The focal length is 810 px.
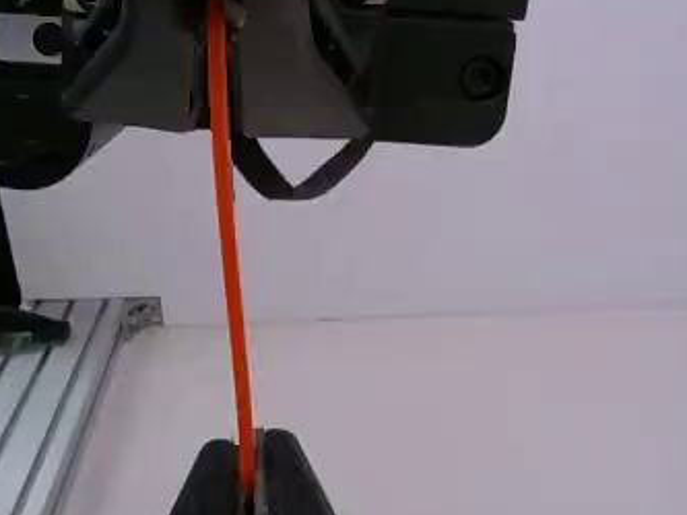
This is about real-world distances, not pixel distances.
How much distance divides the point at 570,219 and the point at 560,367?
0.153 metres

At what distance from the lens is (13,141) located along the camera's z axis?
0.217 m

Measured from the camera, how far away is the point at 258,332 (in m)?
0.893

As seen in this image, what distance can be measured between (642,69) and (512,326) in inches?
11.50

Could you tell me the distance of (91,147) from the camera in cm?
22.9

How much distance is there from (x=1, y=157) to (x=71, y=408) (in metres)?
0.558

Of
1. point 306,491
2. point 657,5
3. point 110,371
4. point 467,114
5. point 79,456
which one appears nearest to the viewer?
point 306,491

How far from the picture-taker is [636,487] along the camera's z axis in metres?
0.694

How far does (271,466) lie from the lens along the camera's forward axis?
83 mm

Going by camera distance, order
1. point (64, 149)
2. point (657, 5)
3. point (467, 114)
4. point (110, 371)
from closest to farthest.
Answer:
point (467, 114) < point (64, 149) < point (657, 5) < point (110, 371)

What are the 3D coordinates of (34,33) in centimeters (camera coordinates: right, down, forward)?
(-5.4, -3.9, 13.3)

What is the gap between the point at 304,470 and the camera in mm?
84

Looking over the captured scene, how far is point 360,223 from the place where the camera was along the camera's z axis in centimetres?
85.8

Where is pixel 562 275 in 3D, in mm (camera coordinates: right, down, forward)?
(230, 17, 900)

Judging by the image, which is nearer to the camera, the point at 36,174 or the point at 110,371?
the point at 36,174

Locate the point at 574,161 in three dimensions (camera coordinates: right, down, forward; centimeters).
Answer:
(23.0, -9.8, 83.9)

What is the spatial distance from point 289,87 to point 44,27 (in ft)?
0.186

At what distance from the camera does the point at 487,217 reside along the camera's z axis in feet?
2.831

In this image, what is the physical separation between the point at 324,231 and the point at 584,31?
1.051 ft

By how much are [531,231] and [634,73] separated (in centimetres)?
18.7

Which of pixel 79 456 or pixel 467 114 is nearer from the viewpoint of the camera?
pixel 467 114

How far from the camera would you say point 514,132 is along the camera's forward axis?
820mm

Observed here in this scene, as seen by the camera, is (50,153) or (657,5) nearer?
(50,153)
